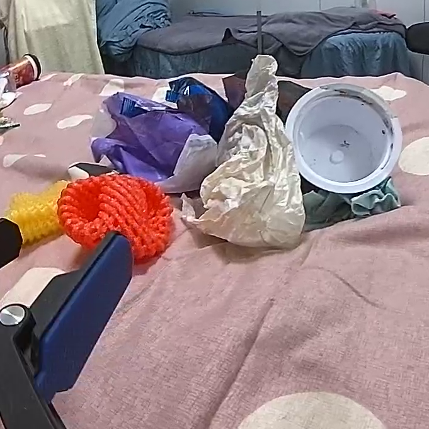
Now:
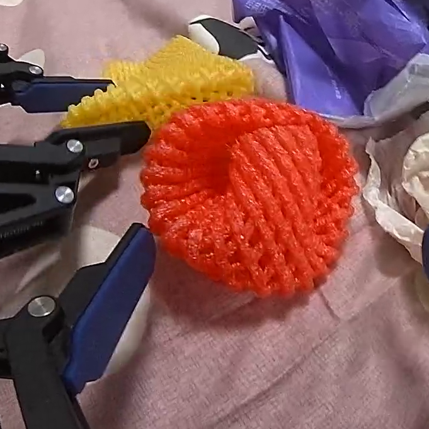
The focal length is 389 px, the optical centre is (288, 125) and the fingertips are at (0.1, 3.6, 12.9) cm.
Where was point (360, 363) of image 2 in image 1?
[188, 275]
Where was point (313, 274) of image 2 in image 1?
[154, 245]
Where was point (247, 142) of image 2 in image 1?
[104, 191]
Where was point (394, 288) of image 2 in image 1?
[208, 249]
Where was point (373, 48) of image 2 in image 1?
[170, 144]
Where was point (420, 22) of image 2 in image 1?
[192, 121]
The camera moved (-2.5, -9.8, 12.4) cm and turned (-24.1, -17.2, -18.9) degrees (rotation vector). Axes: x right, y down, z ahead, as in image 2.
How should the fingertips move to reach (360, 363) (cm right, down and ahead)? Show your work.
Same point in image 1: (188, 275)
Lens distortion: too large to triangulate
Estimated depth: about 11.1 cm
Right of the camera: about 2.4 cm
Down from the camera: about 8.0 cm
From the fingertips = (right, down, depth) - fingertips = (2.4, 8.0, 11.1) - (0.1, 3.6, 12.9) = (2.3, 4.4, -1.8) cm
Between the fingers? no
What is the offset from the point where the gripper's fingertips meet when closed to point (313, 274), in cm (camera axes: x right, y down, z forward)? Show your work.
Same point in image 1: (154, 245)
Lens distortion: significant, but it mostly cancels in the depth
Corrected for the turn = (154, 245) rotated by (24.1, 17.2, 18.9) degrees = (274, 50)
Disparity in y = 50 - 274 = -224 px
Pixels from centre = 50 - 125 = -75 px
Depth = (focal length * move down - pixels from centre * move ahead) / disparity = (389 * (-9.8) - (-75) * 12.4) / (-224) = (-3812.2 - (-930)) / (-224) = -2882.2 / (-224) = 12.9 cm
Right of the camera: about 0.9 cm
Down from the camera: about 5.2 cm
From the fingertips = (right, down, depth) - fingertips = (0.9, 5.2, 12.9) - (0.1, 3.6, 12.9) = (0.8, 1.6, 0.0) cm
Between the fingers? maybe
